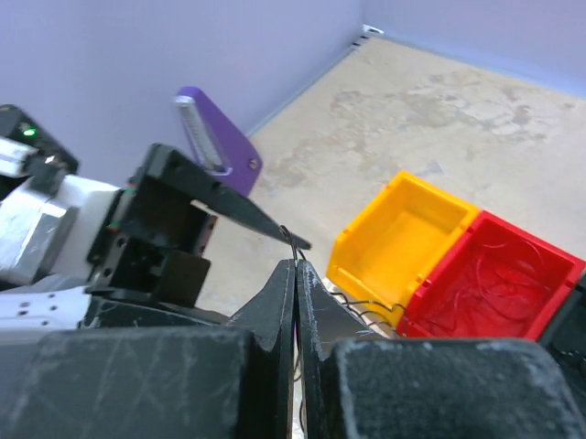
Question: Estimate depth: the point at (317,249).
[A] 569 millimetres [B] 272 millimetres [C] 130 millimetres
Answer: A

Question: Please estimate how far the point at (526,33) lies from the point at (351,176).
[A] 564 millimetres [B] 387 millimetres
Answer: B

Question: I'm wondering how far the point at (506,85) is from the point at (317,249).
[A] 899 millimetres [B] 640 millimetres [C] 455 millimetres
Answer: C

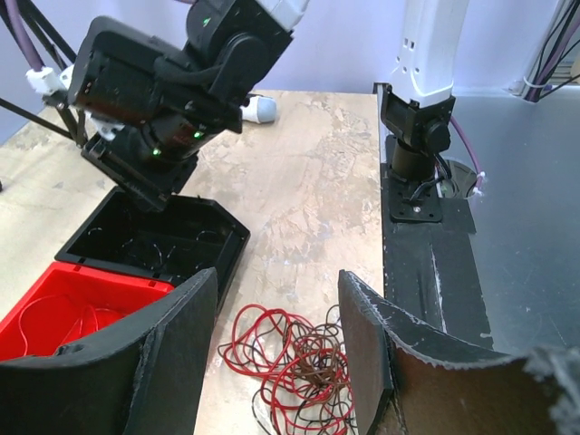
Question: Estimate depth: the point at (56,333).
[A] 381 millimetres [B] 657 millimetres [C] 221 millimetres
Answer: A

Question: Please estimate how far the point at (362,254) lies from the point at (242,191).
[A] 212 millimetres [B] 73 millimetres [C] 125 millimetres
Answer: A

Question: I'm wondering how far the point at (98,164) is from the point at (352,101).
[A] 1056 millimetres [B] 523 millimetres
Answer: B

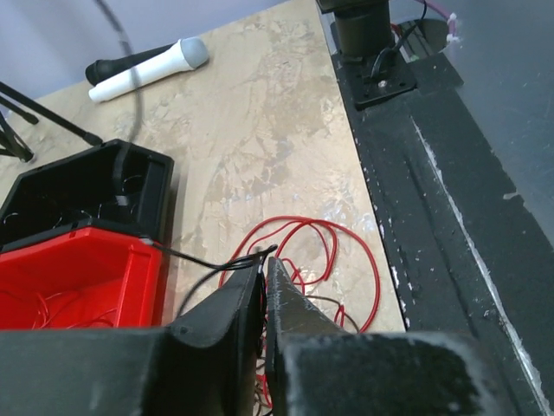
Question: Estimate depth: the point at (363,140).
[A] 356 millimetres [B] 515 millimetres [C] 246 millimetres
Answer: A

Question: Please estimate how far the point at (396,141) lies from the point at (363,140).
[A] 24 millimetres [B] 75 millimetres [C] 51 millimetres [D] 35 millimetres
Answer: D

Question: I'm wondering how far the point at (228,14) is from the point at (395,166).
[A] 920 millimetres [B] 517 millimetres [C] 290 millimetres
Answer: B

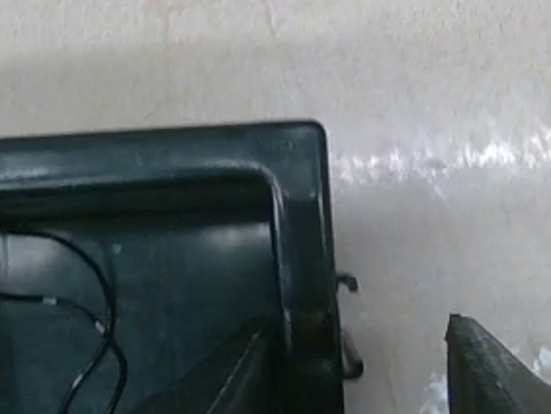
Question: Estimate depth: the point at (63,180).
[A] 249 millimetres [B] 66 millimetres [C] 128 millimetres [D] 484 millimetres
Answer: C

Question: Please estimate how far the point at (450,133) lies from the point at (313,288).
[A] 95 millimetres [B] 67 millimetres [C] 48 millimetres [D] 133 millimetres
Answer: A

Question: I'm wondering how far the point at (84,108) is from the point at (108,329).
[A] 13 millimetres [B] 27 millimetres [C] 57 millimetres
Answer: C

